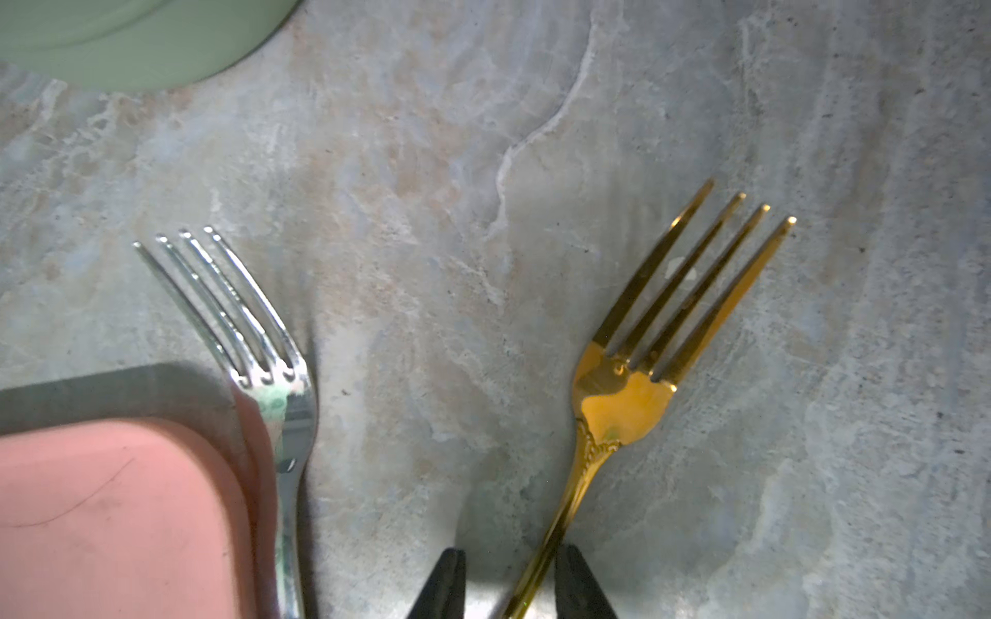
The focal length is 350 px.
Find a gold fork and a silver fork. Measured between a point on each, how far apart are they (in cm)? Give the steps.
Gold fork: at (621, 390), depth ≈ 9.2 cm
Silver fork: at (273, 392), depth ≈ 9.8 cm
Gap in the image plane ≈ 9.6 cm
Depth gap = 9.8 − 9.2 = 0.6 cm
Distance = √(gap in the image plane² + depth gap²) = √(9.6² + 0.6²) = 9.6 cm
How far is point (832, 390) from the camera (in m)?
0.093
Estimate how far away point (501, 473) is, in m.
0.098
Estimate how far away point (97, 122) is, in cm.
9.4
